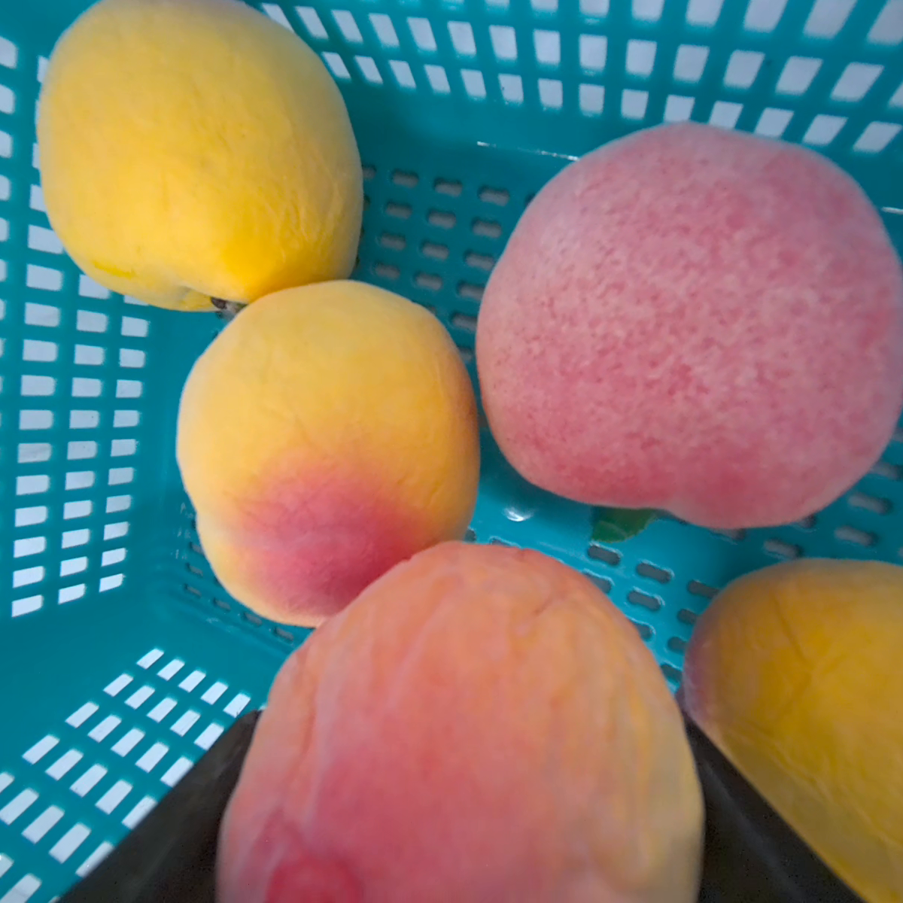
> For a narrow frame that holds only half the photo, right or left, which half should go in so the pink-orange peach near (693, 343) is excluded?
Left.
> After spinning the image a full circle, would the pink-orange peach lie right or left of centre?
Right.
